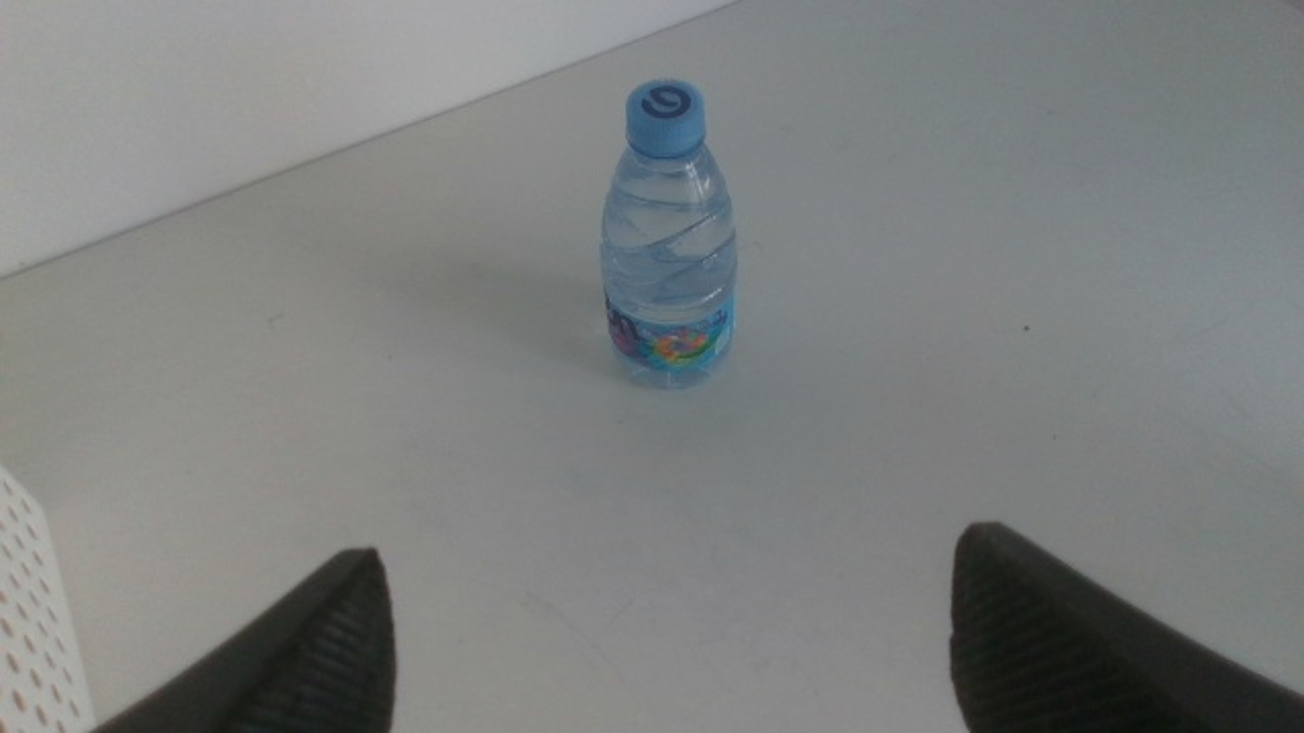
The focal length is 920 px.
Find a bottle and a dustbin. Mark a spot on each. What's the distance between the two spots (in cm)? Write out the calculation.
Bottle: pixel (671, 243), depth ~ 40.4 cm
Dustbin: pixel (31, 599), depth ~ 39.3 cm
Offset across the image ~ 31.3 cm
Depth offset = 40.4 - 39.3 = 1.1 cm
Total distance = sqrt(offset across the image**2 + depth offset**2) = sqrt(31.3**2 + 1.1**2) = 31.3 cm
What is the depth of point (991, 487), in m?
0.437
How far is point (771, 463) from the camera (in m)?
0.454
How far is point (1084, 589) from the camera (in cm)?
9.8
